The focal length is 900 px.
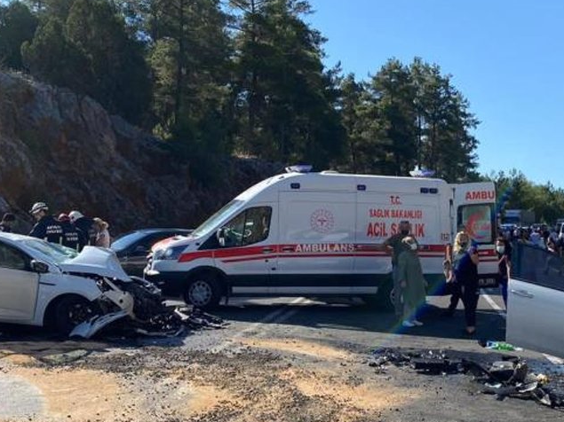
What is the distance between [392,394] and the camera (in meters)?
8.87

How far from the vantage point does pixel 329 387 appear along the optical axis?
362 inches

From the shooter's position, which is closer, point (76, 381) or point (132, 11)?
point (76, 381)

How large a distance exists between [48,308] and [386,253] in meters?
6.74

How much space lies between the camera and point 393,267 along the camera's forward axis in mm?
16359

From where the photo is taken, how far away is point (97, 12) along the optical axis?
1678 inches

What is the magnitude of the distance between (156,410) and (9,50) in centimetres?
4063

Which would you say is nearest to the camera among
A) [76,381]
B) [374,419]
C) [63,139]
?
[374,419]

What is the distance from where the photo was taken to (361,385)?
9.36 meters

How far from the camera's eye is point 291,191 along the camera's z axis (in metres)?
16.9

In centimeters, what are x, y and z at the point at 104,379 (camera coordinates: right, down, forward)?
(-182, 174, 953)

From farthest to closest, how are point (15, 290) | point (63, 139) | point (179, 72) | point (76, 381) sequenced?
point (179, 72) > point (63, 139) > point (15, 290) > point (76, 381)

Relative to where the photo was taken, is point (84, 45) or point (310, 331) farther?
point (84, 45)

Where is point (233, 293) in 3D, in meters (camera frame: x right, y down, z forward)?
(-0.89, 1.52, 16.82)

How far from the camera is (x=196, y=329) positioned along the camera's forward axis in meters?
13.7

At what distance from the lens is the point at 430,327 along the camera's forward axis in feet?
48.3

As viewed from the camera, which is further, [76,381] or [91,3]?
[91,3]

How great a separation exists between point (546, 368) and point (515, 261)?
4.48ft

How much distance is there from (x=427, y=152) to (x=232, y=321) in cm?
6109

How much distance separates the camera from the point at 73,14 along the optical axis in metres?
42.5

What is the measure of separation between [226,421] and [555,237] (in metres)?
41.1

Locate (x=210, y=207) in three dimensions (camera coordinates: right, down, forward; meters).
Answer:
(-3.69, -0.20, 47.41)

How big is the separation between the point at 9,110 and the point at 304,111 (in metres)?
21.0
